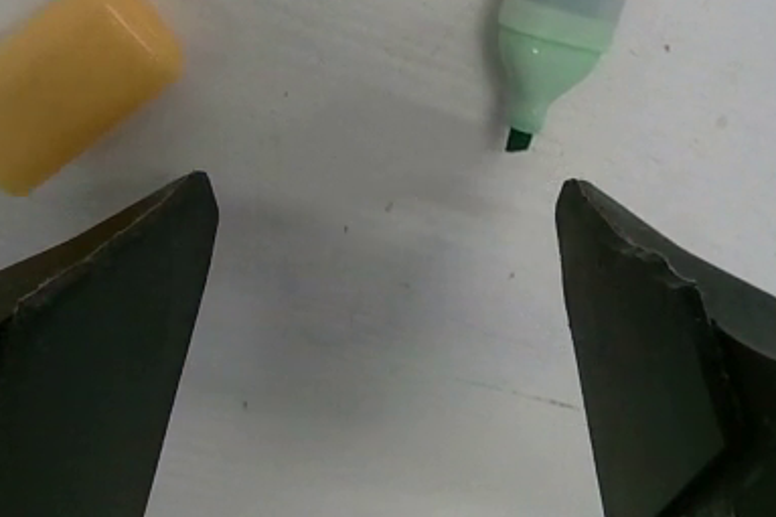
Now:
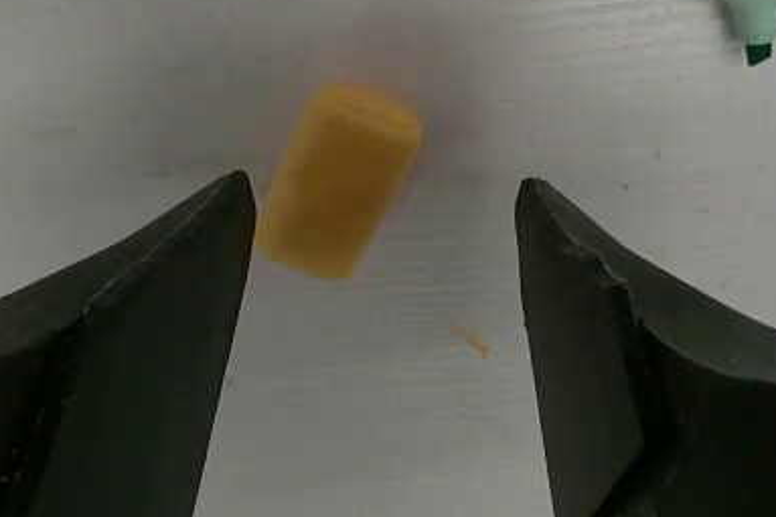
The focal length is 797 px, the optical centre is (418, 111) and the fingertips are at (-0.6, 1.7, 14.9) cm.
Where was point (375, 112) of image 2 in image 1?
[145, 28]
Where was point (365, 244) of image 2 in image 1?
[64, 163]
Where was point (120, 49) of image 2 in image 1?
out of view
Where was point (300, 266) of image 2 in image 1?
out of view
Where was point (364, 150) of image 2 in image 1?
[116, 61]
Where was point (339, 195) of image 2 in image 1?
[63, 97]
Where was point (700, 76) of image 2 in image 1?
[457, 144]
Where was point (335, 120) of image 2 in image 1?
[98, 18]
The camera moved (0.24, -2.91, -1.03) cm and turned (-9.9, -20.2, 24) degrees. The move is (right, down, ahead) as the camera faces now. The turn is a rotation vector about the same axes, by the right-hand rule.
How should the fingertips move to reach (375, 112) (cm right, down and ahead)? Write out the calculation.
In image 1: (145, 28)
Lens distortion: small
With the camera's turn undone = (145, 28) rotated by (9.9, 20.2, -24) degrees = (388, -45)
Parallax in y = -45 - 112 = -157 px
Pixels from centre = -45 - 111 = -156 px
Depth = (focal length · move down - pixels from centre · move ahead) / parallax = (797 · (-2.91) - (-156) · (-1.03)) / (-157) = (-2319.27 - 160.68) / (-157) = -2479.95 / (-157) = 15.8 cm
Right of the camera = (x - centre x) · depth / focal length = (375 - 418) · 15.8 / 797 = -0.9 cm
Down from the camera = (y - centre y) · depth / focal length = (112 - 111) · 15.8 / 797 = 0.0 cm
From the fingertips = (right, down, depth) - fingertips = (-0.9, 0.0, 15.8) - (-0.6, 1.7, 14.9) = (-0.3, -1.7, 0.9) cm
Would closing now pinch that exact spot? no
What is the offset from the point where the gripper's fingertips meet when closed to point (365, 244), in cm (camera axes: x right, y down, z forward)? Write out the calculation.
In image 1: (64, 163)
Lens distortion: small
With the camera's turn undone = (64, 163) rotated by (9.9, 20.2, -24) degrees = (379, 101)
Parallax in y = 101 - 244 = -143 px
Pixels from centre = 101 - 111 = -10 px
Depth = (focal length · move down - pixels from centre · move ahead) / parallax = (797 · (-2.91) - (-10) · (-1.03)) / (-143) = (-2319.27 - 10.3) / (-143) = -2329.57 / (-143) = 16.3 cm
Right of the camera = (x - centre x) · depth / focal length = (365 - 418) · 16.3 / 797 = -1.1 cm
Down from the camera = (y - centre y) · depth / focal length = (244 - 111) · 16.3 / 797 = 2.7 cm
From the fingertips = (right, down, depth) - fingertips = (-1.1, 2.7, 16.3) - (-0.6, 1.7, 14.9) = (-0.5, 1.0, 1.4) cm
Would closing now pinch that exact spot? maybe
